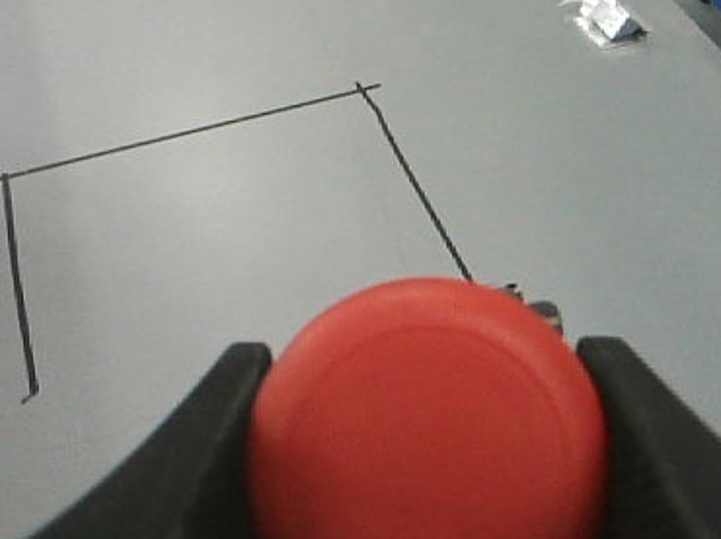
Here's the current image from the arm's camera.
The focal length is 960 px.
further back: the spot at (76, 514) or the spot at (351, 35): The spot at (351, 35).
the spot at (571, 458) distance from lens: 0.1 m.
the spot at (195, 18) distance from lens: 1.8 m.
